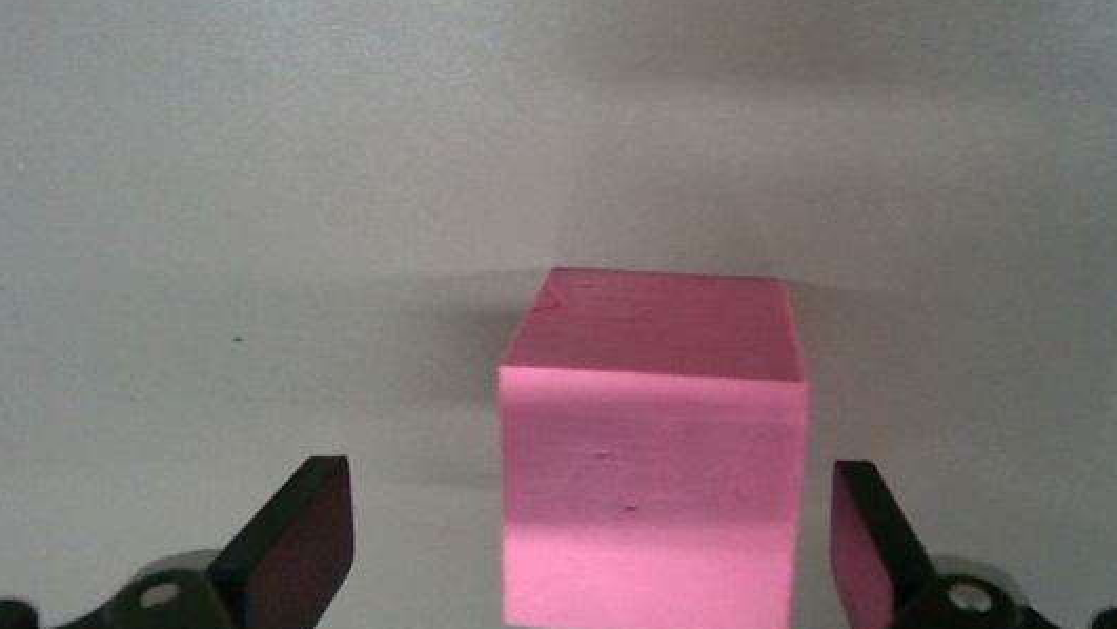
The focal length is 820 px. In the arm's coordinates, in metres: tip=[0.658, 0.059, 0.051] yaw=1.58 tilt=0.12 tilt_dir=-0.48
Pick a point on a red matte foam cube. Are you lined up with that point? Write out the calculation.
Red matte foam cube: at (655, 474)
Where the gripper would land: (590, 506)
Gap right in the picture ≈ 0.013 m
Gap up in the picture ≈ 0.008 m
Picture right, in the arm's axes = (cos(yaw), sin(yaw)) = (cos(1.58), sin(1.58)) = (-0.009, 1.000)
Picture up, in the arm's axes = (-sin(yaw), cos(yaw)) = (-1.000, -0.009)
Move = gap right * picture right + gap up * picture up = 0.013 * (-0.009, 1.000) + 0.008 * (-1.000, -0.009) = (-0.008, 0.013) m
Goal = tip + move = (0.658, 0.059) + (-0.008, 0.013) = (0.650, 0.072) m
Length of the move = sqrt((-0.008)^2 + 0.013^2) = 0.015 m
Lined up (within 0.02 m)? 0.015 < 0.02, so yes
